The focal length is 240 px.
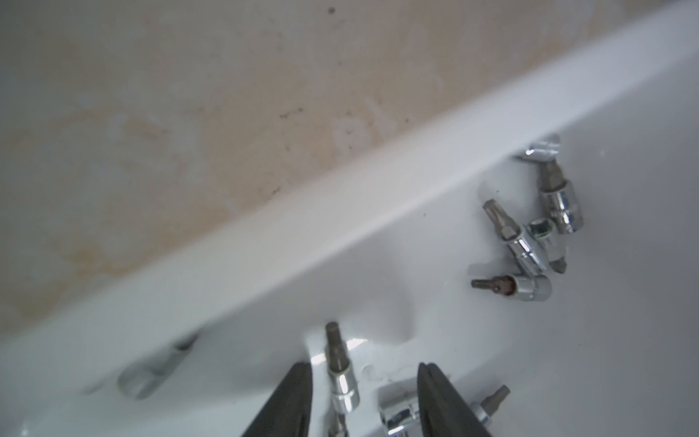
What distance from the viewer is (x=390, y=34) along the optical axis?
0.074 m

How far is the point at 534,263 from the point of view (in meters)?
0.104

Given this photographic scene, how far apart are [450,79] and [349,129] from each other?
38 millimetres

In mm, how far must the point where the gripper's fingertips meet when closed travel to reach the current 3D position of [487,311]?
63

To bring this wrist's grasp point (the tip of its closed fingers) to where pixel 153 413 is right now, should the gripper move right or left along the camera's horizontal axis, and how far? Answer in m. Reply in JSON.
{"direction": "left", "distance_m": 0.067}

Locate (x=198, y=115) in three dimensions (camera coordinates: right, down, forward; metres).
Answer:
(-0.043, -0.029, 0.067)

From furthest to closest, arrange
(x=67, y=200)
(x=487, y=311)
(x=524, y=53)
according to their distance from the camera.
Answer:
(x=487, y=311), (x=524, y=53), (x=67, y=200)

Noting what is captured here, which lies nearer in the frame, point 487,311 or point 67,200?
point 67,200

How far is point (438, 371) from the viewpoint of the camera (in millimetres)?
80

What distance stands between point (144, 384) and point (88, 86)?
7.9 centimetres

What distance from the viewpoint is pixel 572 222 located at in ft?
0.341

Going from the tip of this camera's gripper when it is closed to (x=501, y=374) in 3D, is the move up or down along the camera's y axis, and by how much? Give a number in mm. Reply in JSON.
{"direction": "down", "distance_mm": 19}

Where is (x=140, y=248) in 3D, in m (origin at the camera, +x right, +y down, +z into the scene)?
(-0.062, 0.006, 0.070)

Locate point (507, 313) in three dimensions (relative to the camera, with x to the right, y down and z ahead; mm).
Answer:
(71, 38, 114)

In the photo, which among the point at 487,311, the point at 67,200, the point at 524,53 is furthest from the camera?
the point at 487,311

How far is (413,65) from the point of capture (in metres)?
0.078

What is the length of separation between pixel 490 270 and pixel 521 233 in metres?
0.019

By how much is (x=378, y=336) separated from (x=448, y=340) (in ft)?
0.112

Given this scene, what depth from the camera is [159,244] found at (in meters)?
0.071

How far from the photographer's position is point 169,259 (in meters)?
0.072

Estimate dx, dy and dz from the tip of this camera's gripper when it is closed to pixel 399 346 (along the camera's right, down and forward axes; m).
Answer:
(0.018, -0.004, 0.006)

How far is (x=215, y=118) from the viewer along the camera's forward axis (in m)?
0.068

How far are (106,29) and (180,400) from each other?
10.1cm

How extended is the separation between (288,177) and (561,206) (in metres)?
0.110

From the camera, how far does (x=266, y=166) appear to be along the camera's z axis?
0.074 metres

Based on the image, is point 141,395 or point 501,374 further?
point 501,374
